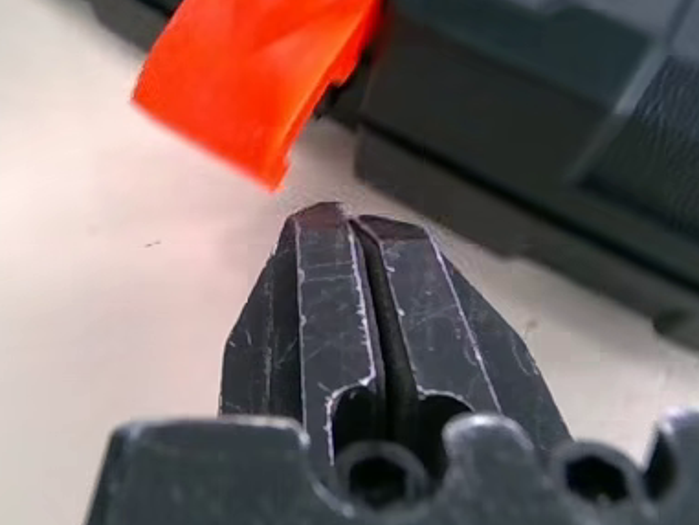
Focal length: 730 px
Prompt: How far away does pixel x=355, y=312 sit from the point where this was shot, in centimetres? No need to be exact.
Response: 7

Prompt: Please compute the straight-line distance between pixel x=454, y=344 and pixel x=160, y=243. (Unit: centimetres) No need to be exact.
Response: 10

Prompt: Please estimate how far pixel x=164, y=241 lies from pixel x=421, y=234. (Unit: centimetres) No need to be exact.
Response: 8

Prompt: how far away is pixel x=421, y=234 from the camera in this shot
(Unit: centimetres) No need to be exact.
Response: 9

